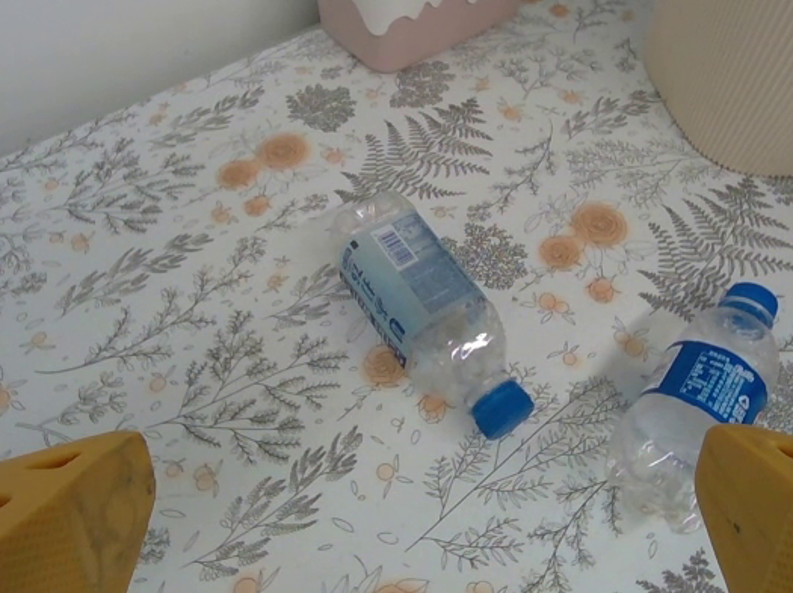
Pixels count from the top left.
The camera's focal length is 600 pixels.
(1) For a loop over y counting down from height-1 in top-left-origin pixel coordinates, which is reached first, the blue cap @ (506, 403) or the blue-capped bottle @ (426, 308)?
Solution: The blue cap.
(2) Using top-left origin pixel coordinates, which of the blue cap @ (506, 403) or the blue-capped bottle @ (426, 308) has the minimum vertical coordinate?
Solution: The blue-capped bottle.
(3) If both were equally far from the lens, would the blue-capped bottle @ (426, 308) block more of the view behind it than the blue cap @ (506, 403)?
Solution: Yes.
